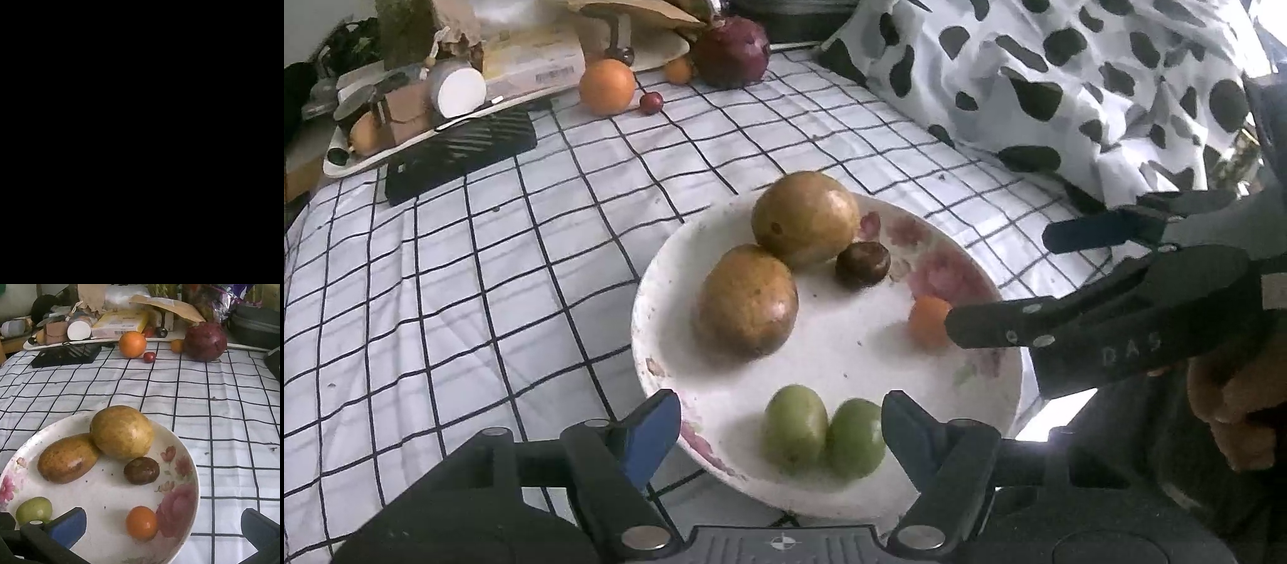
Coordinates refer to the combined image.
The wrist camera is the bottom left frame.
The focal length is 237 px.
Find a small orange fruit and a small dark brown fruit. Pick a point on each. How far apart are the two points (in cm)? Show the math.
Small orange fruit: pixel (141, 522), depth ≈ 18.6 cm
Small dark brown fruit: pixel (141, 470), depth ≈ 22.0 cm
Difference across the image ≈ 4.1 cm
Depth difference = 22.0 − 18.6 = 3.4 cm
Straight-line distance = √(difference across the image² + depth difference²) = √(4.1² + 3.4²) = 5.3 cm
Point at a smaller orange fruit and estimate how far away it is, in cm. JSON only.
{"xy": [177, 345], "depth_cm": 41.7}
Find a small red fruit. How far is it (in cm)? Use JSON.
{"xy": [149, 356], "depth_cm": 39.5}
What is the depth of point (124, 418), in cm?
21.7
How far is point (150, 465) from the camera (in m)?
0.224
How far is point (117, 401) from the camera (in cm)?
33.0
